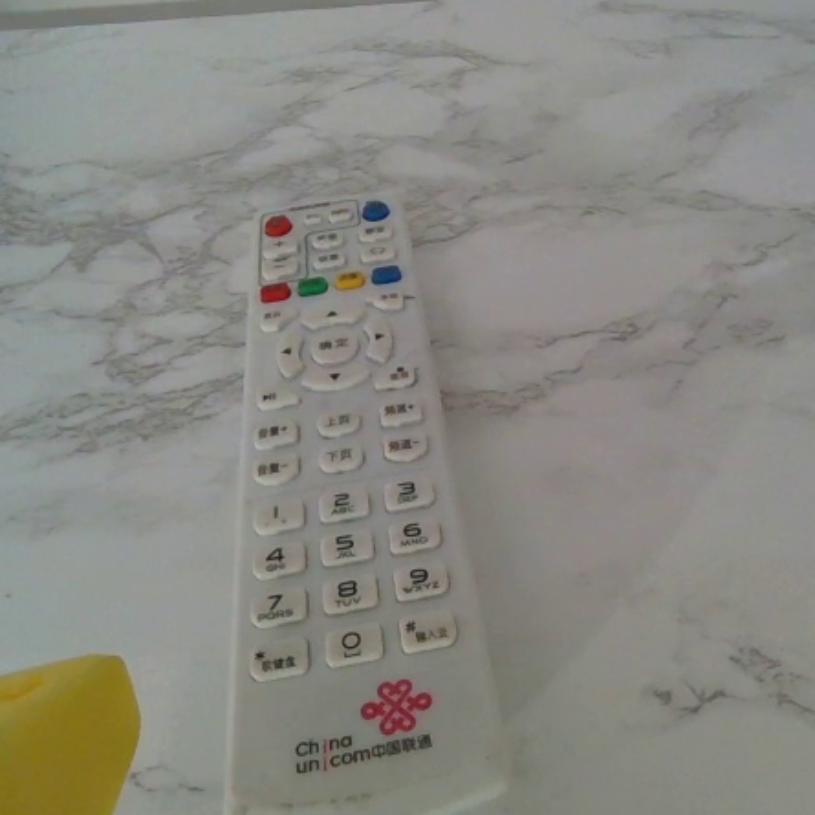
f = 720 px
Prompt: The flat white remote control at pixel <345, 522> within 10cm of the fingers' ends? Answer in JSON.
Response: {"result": true}

